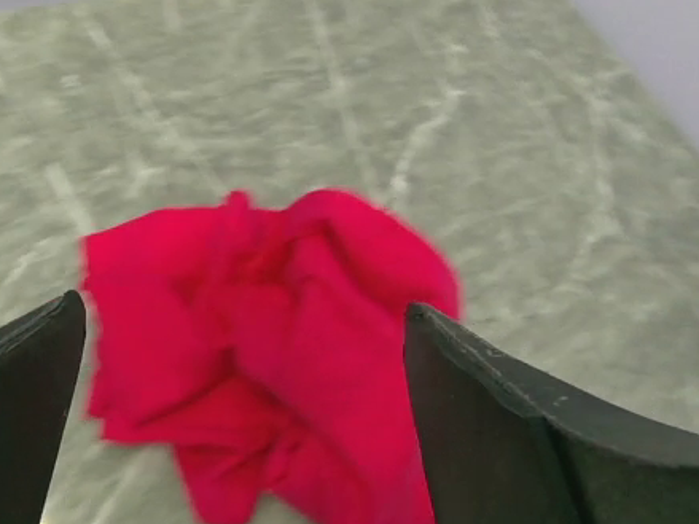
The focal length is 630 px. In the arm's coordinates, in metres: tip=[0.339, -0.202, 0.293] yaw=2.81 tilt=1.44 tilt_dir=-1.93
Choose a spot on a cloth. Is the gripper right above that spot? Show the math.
Cloth: pixel (249, 343)
Going straight down, the gripper lands at: (153, 502)
Gap right in the image: about 0.042 m
Gap up in the image: about 0.080 m
Image right, in the arm's axes = (cos(yaw), sin(yaw)) = (cos(2.81), sin(2.81)) = (-0.946, 0.326)
Image up, in the arm's axes = (-sin(yaw), cos(yaw)) = (-0.326, -0.946)
Move = gap right * image right + gap up * image up = 0.042 * (-0.946, 0.326) + 0.080 * (-0.326, -0.946) = (-0.066, -0.062) m
New position = tip + move = (0.339, -0.202) + (-0.066, -0.062) = (0.273, -0.264) m
Distance to move = sqrt((-0.066)^2 + (-0.062)^2) = 0.091 m
Lined up (within 0.02 m)? 0.091 >= 0.02, so no
